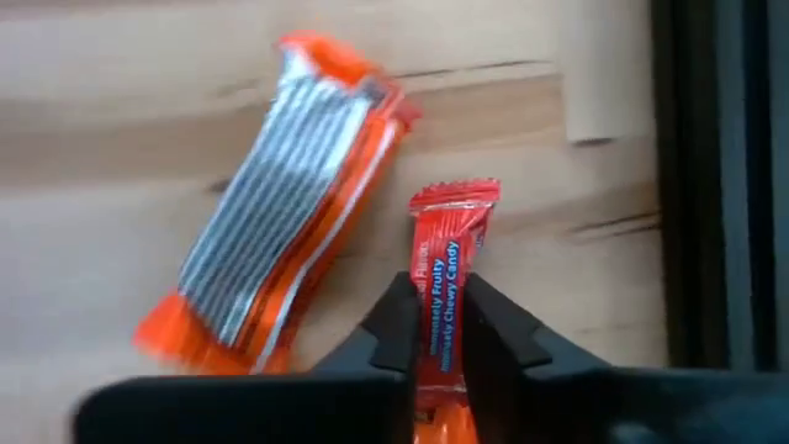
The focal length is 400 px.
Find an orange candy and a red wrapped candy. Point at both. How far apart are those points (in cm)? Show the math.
Orange candy: at (276, 210), depth ~ 9.6 cm
Red wrapped candy: at (441, 278), depth ~ 9.5 cm
Difference across the image ~ 4.3 cm
Depth difference = 9.6 - 9.5 = 0.1 cm
Total distance = sqrt(difference across the image**2 + depth difference**2) = sqrt(4.3**2 + 0.1**2) = 4.3 cm
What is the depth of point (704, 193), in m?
0.12
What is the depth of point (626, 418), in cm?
3.7
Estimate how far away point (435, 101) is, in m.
0.12
